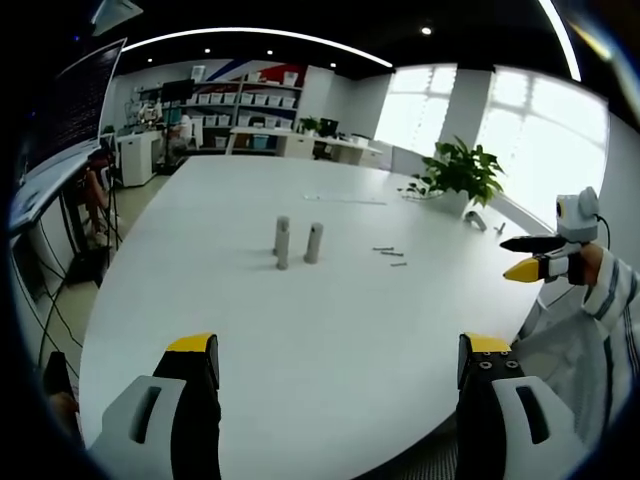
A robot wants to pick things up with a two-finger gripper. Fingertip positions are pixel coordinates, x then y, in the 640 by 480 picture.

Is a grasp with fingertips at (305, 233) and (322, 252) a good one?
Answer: Yes

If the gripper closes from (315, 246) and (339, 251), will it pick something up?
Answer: No

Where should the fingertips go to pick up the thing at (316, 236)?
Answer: [[302, 240], [325, 245]]

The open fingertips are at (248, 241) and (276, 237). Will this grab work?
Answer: No

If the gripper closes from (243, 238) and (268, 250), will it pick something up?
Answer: No

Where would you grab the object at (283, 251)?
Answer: [[272, 251], [292, 245]]

